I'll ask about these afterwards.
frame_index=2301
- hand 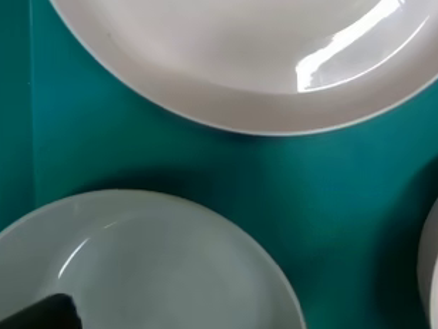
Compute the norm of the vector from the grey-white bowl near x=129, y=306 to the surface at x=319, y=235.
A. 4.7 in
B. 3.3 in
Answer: B
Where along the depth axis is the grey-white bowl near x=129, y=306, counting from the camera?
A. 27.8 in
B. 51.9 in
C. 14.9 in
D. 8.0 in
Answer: D
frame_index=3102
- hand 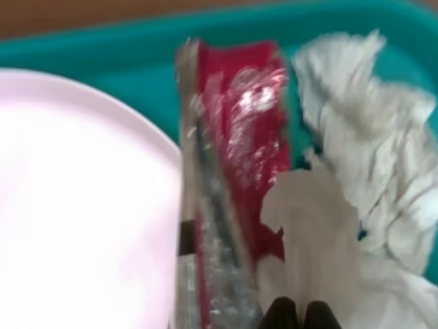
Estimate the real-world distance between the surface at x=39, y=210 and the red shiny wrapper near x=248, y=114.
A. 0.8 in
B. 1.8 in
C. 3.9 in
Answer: C
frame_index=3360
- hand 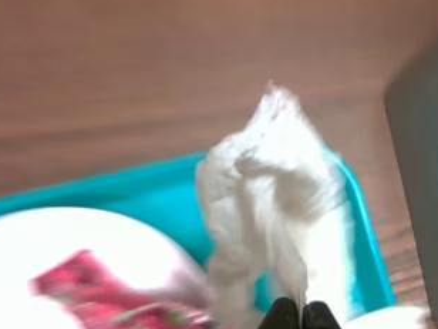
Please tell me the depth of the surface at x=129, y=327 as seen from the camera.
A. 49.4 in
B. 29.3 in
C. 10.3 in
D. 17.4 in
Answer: C
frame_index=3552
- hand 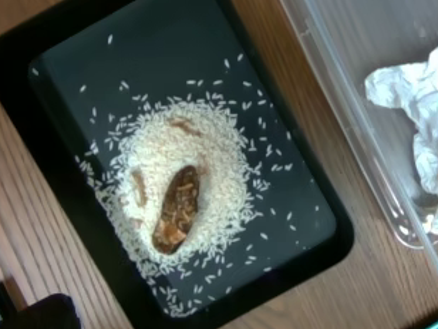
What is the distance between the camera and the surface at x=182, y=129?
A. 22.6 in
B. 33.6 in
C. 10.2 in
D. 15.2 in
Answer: D
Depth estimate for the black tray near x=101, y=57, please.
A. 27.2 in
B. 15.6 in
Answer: B
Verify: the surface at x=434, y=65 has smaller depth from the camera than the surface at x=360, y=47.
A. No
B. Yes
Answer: B
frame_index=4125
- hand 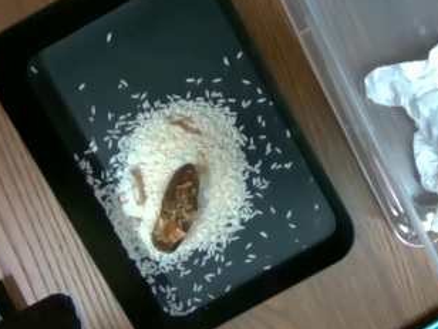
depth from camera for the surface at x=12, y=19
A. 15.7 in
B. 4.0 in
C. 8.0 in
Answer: A
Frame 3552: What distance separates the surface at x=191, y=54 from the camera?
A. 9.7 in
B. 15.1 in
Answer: B
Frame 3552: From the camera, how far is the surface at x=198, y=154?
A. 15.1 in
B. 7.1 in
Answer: A
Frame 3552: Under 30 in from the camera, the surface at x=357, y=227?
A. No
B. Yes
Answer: B
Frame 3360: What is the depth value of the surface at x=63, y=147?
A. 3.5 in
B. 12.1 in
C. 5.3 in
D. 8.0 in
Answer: B
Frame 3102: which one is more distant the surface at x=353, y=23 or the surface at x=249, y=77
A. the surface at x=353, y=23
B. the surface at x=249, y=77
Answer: A
